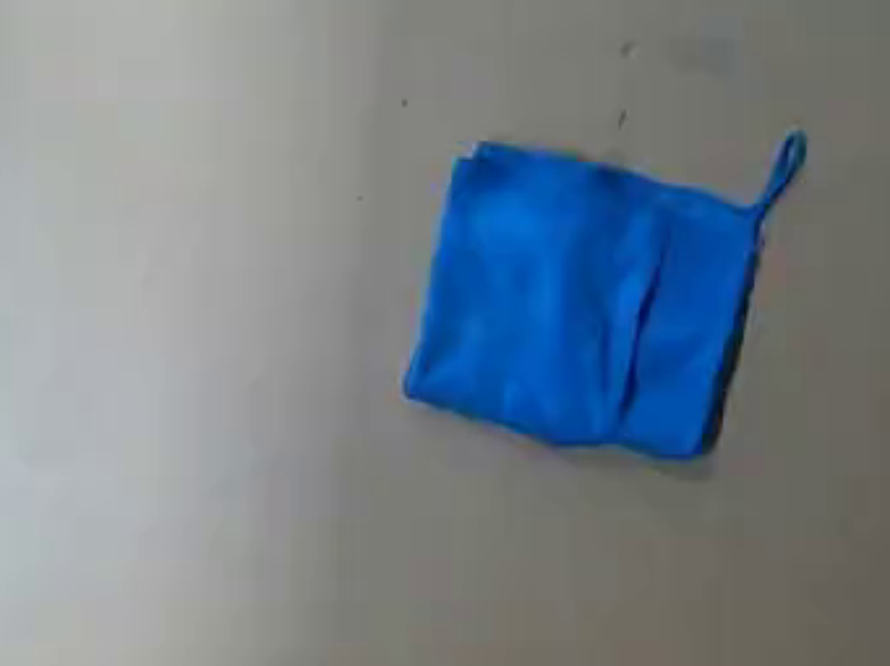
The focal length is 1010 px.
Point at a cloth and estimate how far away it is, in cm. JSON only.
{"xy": [588, 280], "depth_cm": 54.7}
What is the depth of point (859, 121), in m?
0.536
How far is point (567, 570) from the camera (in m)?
0.589
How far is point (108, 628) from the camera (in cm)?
61.0
